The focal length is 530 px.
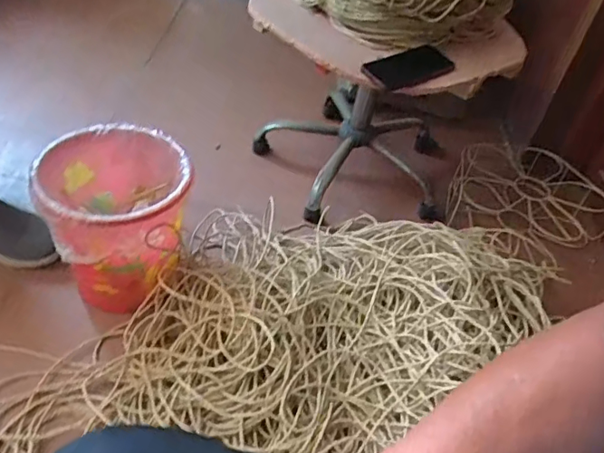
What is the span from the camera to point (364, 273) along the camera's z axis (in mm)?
970

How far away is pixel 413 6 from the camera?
85.1 centimetres

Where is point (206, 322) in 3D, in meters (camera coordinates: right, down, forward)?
(-0.154, 0.155, 0.864)

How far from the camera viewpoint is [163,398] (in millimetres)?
801

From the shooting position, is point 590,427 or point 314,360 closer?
point 590,427

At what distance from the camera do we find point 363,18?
2.955 feet

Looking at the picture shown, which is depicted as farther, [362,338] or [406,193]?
[406,193]

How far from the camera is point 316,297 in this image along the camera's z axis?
2.998ft

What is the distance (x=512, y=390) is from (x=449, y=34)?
78.4 centimetres

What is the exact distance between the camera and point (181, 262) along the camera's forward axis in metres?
0.933

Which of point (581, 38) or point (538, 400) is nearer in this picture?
point (538, 400)

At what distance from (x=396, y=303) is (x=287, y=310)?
20.6cm

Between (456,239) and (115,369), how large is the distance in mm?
618

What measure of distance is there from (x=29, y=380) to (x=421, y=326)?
636 mm

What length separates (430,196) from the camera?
1208mm

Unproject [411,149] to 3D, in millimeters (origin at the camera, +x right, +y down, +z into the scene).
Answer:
(288, -201, 1398)

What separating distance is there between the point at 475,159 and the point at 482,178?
0.046m

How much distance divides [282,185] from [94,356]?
62.0cm

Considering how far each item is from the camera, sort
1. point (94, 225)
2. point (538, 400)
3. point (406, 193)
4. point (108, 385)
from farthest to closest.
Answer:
1. point (406, 193)
2. point (108, 385)
3. point (94, 225)
4. point (538, 400)

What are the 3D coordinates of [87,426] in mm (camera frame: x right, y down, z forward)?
(-321, 298, 795)

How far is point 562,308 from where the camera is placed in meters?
1.170

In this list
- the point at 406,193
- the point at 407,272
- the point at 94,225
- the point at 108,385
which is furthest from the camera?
the point at 406,193

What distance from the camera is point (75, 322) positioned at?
37.35 inches
